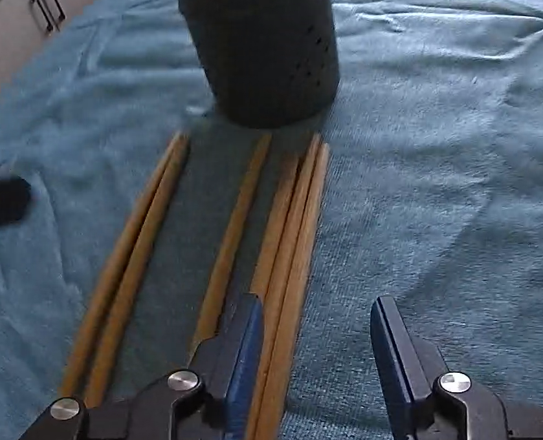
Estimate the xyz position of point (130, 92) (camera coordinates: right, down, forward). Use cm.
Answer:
(-10.5, -9.2, 26.8)

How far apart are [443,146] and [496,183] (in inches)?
1.28

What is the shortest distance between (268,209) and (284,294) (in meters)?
0.04

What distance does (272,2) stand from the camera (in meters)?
0.15

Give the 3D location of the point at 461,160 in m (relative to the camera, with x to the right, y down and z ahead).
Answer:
(0.089, -0.028, 0.171)

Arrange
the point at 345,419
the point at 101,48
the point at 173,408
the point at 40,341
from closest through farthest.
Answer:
the point at 173,408 → the point at 345,419 → the point at 40,341 → the point at 101,48

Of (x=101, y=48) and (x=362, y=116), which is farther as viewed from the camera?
(x=101, y=48)

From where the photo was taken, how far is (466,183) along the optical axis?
0.536 ft

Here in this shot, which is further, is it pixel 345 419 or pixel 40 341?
pixel 40 341

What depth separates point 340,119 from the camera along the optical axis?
0.20 metres

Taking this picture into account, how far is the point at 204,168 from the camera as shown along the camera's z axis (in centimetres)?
20.5

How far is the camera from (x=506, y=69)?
20.0cm

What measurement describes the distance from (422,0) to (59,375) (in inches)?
13.52

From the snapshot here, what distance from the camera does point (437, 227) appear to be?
15.5cm

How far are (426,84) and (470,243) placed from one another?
106 millimetres

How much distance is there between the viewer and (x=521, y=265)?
13.6 centimetres

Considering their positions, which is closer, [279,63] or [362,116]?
[279,63]

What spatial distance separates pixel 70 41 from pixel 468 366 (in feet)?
1.51

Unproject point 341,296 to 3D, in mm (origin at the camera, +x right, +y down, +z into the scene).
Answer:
(26, 30, 149)

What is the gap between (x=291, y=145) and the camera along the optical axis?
201mm

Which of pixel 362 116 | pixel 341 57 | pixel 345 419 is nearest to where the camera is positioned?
pixel 345 419

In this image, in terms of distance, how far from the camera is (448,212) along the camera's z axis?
158 mm

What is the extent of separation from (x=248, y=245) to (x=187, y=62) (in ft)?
0.56
